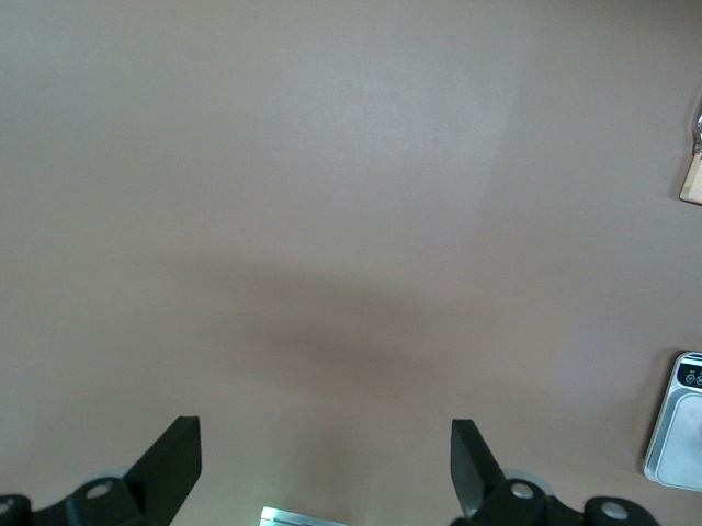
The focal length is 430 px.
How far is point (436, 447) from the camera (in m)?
0.635
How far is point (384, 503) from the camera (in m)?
0.656
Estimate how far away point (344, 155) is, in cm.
55.7
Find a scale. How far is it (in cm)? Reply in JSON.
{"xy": [680, 438], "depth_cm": 58.8}
